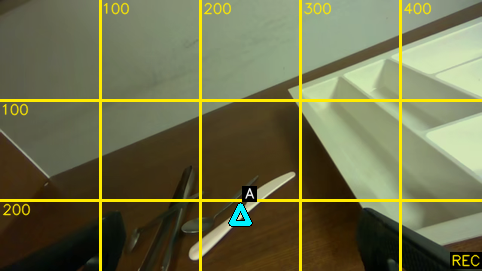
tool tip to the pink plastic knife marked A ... 0.23 meters.
